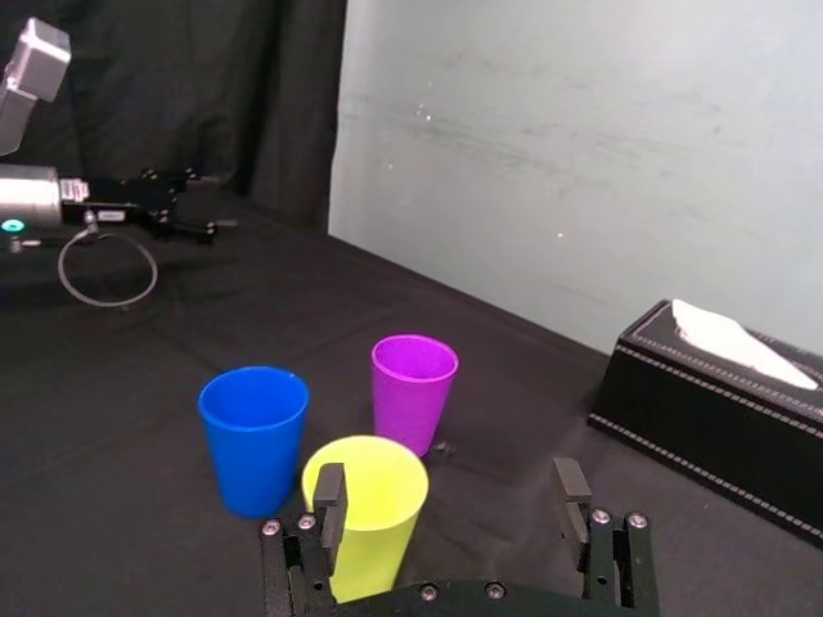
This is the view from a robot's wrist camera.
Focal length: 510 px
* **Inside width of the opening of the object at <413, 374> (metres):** 0.06
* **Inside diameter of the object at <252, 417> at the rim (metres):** 0.06
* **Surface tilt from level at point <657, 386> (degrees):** 89
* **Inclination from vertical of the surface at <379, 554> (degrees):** 8
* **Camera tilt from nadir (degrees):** 64
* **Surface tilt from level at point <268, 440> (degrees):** 82
